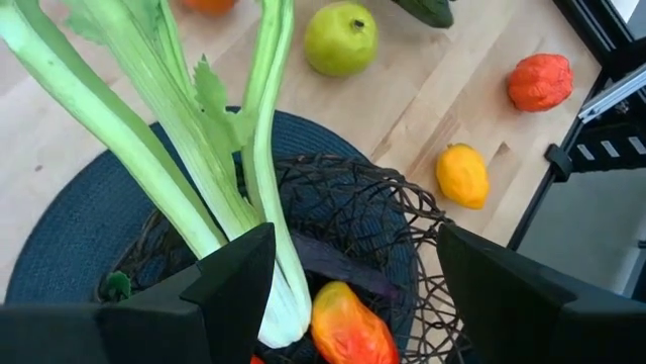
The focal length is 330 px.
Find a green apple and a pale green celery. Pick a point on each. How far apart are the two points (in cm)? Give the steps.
Green apple: pixel (339, 44), depth ≈ 30.8 cm
Pale green celery: pixel (38, 44), depth ≈ 13.4 cm
Offset in the image plane ≈ 15.1 cm
Depth offset = 30.8 - 13.4 = 17.4 cm
Straight-line distance = √(offset in the image plane² + depth offset²) = √(15.1² + 17.4²) = 23.0 cm
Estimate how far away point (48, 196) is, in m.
0.27
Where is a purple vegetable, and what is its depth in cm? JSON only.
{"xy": [324, 261], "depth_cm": 29.9}
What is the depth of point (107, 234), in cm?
27.9
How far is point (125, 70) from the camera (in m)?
0.13
